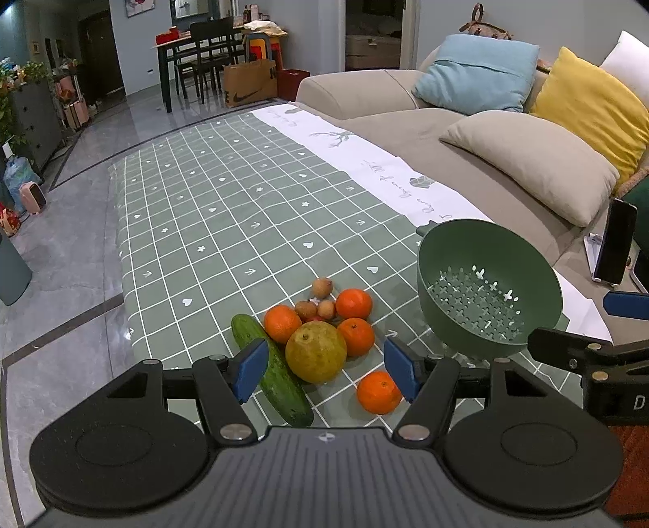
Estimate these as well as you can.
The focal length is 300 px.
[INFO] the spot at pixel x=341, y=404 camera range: 295 mm
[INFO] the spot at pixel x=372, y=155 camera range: 677 mm
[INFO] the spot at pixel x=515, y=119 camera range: 658 mm
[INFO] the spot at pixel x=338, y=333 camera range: 298 mm
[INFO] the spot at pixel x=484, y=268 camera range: 405 mm
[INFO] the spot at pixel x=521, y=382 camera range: 73 mm
